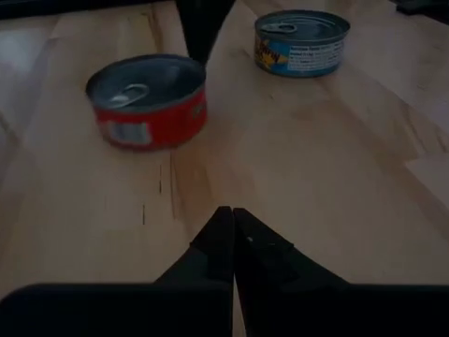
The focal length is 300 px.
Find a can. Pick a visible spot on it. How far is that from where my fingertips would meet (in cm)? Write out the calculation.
Where the fingertips would meet: pixel (237, 224), depth ≈ 11.0 cm
Can: pixel (146, 92), depth ≈ 20.3 cm
Ahead = object depth - fingertip depth = 20.3 - 11.0 = 9.3 cm
Right of the fingertips ≈ -5.3 cm
Down from the fingertips ≈ -7.2 cm
Distance = sqrt(ahead^2 + right^2 + down^2) = sqrt(9.3^2 + (-5.3)^2 + (-7.2)^2) = 12.9 cm
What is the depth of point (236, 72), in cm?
28.7
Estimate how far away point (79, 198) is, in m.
0.179
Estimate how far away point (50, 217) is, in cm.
17.0
